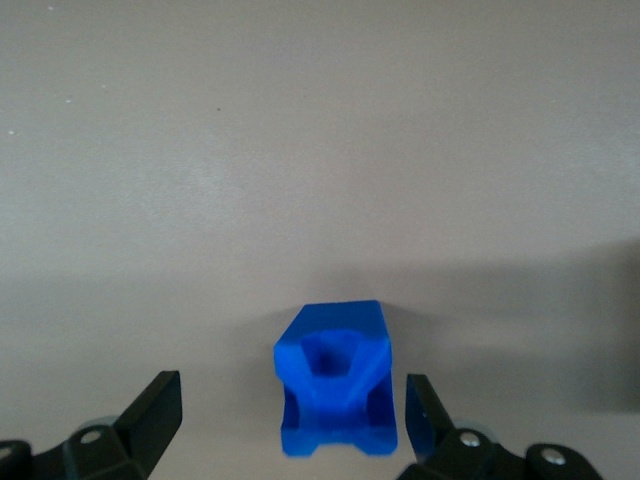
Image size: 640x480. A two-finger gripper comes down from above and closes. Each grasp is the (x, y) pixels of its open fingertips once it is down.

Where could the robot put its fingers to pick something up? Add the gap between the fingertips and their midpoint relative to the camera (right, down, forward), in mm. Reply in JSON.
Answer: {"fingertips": [[262, 374], [415, 373]], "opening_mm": 67, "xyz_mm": [6, 59, 169]}

